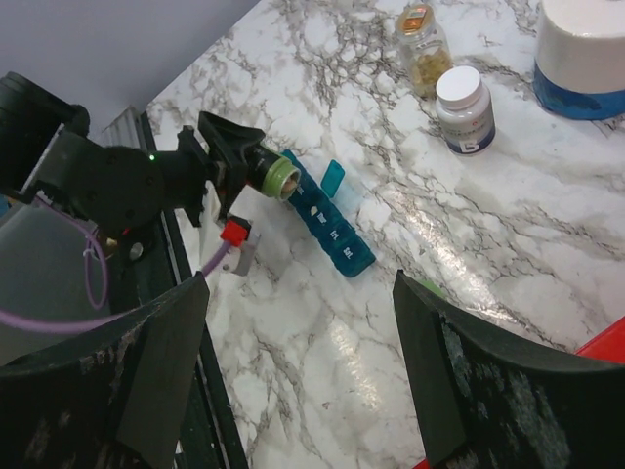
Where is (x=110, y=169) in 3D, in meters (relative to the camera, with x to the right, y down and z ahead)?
(-0.138, -0.045, 0.257)

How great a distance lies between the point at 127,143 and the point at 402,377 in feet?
2.259

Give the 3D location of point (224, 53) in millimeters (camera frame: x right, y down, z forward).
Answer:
(-171, -344, 715)

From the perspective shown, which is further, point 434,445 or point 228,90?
point 228,90

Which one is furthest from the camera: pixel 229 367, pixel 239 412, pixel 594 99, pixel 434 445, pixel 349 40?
pixel 349 40

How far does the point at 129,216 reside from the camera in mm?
266

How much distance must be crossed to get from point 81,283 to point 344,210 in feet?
1.621

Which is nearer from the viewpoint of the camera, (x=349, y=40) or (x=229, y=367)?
(x=229, y=367)

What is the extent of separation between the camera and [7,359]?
681mm

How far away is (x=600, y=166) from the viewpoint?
345mm

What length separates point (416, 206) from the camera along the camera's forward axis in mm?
417

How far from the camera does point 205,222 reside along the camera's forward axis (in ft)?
1.213

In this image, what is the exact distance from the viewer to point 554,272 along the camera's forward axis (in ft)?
1.089

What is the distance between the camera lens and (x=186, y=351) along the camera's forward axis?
124 mm

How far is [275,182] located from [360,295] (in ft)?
0.500

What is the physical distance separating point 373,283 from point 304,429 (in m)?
0.163

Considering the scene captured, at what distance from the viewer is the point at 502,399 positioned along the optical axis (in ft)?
0.214

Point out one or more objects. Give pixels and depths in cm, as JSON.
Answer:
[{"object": "strip", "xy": [331, 223], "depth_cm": 43.0}]
